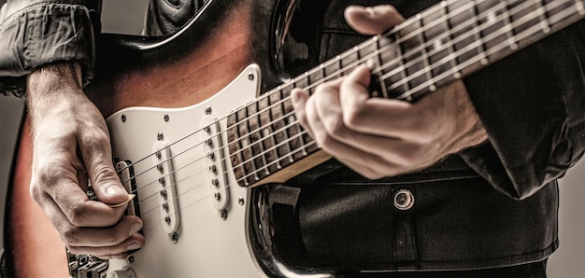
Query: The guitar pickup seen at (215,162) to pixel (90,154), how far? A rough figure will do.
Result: 13 cm.
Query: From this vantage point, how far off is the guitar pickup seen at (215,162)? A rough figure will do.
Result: 80 cm.
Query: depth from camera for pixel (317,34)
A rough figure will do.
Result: 76 cm.
